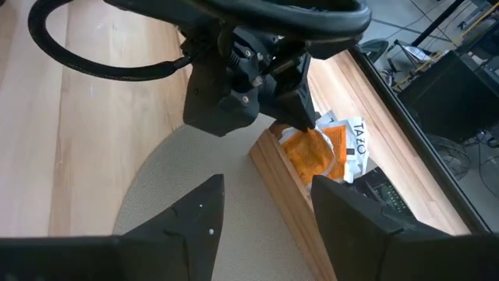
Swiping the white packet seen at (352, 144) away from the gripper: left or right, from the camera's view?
right
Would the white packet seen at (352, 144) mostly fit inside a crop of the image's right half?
yes
